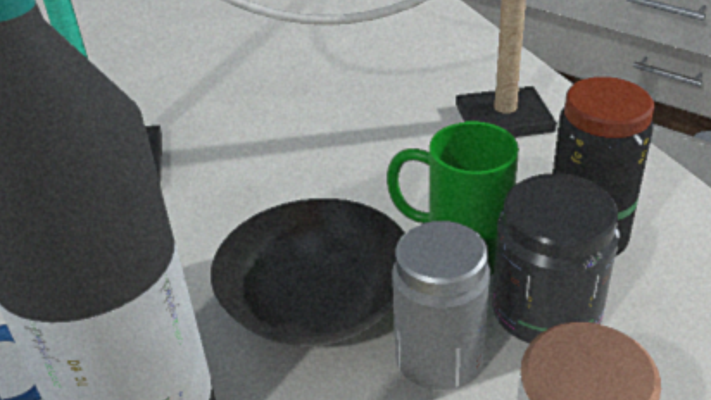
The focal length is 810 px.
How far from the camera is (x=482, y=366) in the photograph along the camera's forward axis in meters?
0.557

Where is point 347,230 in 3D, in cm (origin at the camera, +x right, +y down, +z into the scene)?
(-0.4, 2.4, 64.1)

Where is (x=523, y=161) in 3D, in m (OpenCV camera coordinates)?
(0.158, -0.036, 0.738)

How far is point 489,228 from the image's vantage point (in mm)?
592

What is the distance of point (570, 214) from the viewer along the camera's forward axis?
52.1 cm

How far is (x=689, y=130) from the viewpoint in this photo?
4.998ft

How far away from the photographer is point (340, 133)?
0.788 meters

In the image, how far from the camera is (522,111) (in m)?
0.777

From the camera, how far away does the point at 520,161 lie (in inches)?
29.07

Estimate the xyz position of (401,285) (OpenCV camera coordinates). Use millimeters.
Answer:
(30, 53, 501)

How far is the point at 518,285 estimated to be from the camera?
0.536 m

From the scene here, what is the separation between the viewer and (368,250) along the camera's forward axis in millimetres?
631
